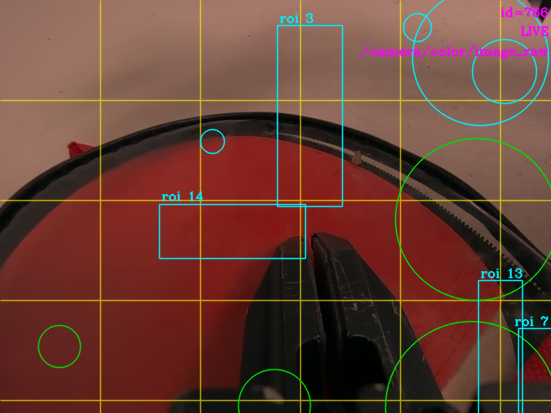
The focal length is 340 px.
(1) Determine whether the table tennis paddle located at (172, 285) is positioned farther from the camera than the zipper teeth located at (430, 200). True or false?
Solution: False
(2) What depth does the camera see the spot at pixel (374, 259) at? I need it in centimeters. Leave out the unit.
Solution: 10.8
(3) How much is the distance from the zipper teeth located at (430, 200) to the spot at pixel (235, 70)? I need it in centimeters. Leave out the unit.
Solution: 14.7
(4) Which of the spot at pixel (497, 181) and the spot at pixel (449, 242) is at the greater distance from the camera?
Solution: spot at pixel (497, 181)
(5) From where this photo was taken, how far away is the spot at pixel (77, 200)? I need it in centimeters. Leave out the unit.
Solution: 12.3
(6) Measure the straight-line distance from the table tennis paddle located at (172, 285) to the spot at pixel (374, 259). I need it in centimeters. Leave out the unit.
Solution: 6.3
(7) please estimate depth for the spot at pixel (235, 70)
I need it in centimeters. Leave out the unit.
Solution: 21.3
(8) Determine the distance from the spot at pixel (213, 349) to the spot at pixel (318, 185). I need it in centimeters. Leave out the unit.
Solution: 6.8
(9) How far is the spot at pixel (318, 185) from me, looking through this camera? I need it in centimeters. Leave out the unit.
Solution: 12.7
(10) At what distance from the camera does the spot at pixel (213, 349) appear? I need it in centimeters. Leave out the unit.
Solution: 8.9
